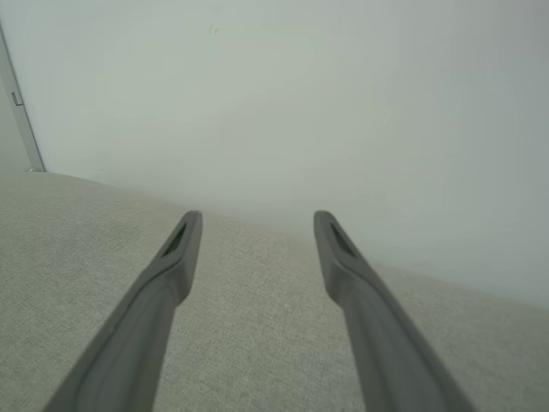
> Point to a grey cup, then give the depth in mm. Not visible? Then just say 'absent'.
absent
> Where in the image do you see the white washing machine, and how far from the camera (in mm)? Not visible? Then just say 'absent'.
absent
> How far is the spot at (87, 185) to the spot at (478, 368), in mm?
568 mm
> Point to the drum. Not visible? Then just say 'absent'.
absent
> Distance from the spot at (501, 345) to the spot at (51, 95), in mm?
977 mm
